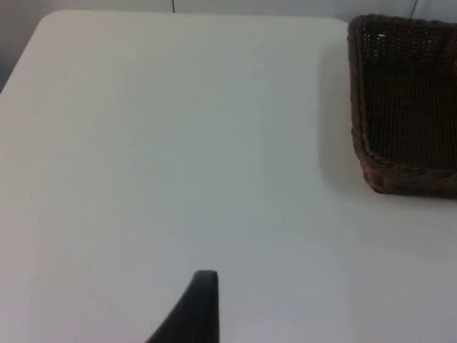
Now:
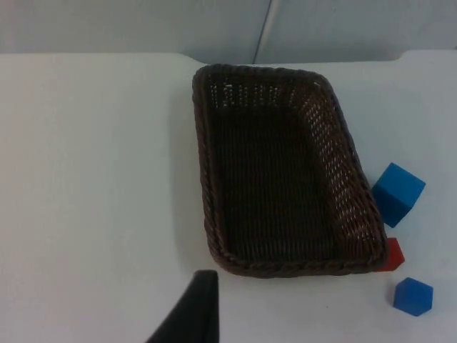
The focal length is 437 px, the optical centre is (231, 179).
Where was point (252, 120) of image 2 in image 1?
[402, 70]
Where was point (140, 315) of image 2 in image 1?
[284, 206]
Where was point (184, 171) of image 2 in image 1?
[331, 107]
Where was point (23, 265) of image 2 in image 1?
[193, 157]
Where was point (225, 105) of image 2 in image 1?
[376, 55]
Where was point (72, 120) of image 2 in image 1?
[237, 62]
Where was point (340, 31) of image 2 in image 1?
out of view
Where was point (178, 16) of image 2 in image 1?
out of view
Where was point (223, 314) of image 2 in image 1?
[361, 219]
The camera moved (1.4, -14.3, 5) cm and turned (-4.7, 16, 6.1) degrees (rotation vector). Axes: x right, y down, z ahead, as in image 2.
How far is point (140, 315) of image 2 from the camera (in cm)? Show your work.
Match in image 1: (284, 206)
Lens distortion: small
With the camera's turn undone = (284, 206) rotated by (4.7, -16, -6.1) degrees = (162, 171)
Shift in y = 171 - 315 = -144 px
Pixels from centre = 171 - 179 = -8 px
Depth = (focal length * move down - pixels from centre * move ahead) / shift = (437 * (-14.3) - (-8) * 5) / (-144) = (-6249.1 - (-40)) / (-144) = -6209.1 / (-144) = 43.1 cm
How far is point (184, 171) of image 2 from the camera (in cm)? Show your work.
Match in image 1: (331, 107)
Lens distortion: small
With the camera's turn undone = (331, 107) rotated by (4.7, -16, -6.1) degrees = (198, 68)
Shift in y = 68 - 171 = -103 px
Pixels from centre = 68 - 179 = -111 px
Depth = (focal length * move down - pixels from centre * move ahead) / shift = (437 * (-14.3) - (-111) * 5) / (-103) = (-6249.1 - (-555)) / (-103) = -5694.1 / (-103) = 55.3 cm
